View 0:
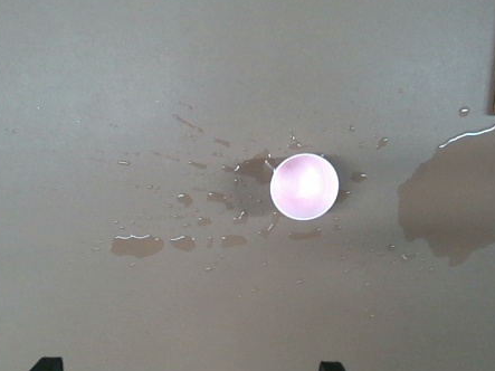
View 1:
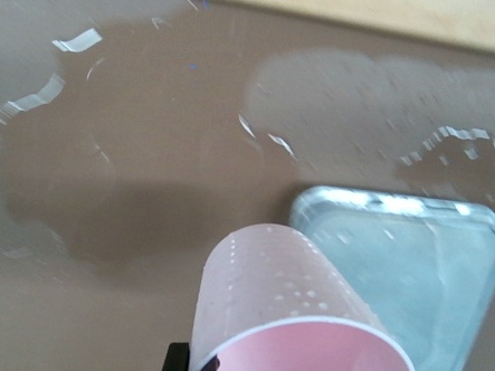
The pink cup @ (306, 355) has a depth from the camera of 184 millimetres.
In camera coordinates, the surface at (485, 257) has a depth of 290 millimetres.
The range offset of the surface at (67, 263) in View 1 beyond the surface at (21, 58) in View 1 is 41 millimetres.
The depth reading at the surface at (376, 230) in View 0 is 594 millimetres.
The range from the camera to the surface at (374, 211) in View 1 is 283 millimetres.
